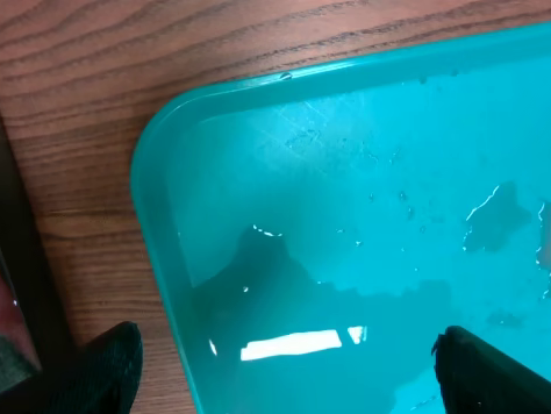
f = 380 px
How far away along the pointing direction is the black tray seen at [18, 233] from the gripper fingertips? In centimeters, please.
8.4
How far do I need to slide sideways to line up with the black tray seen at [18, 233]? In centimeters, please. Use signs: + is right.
-13.0
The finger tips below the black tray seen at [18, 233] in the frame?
yes
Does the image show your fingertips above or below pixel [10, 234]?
below
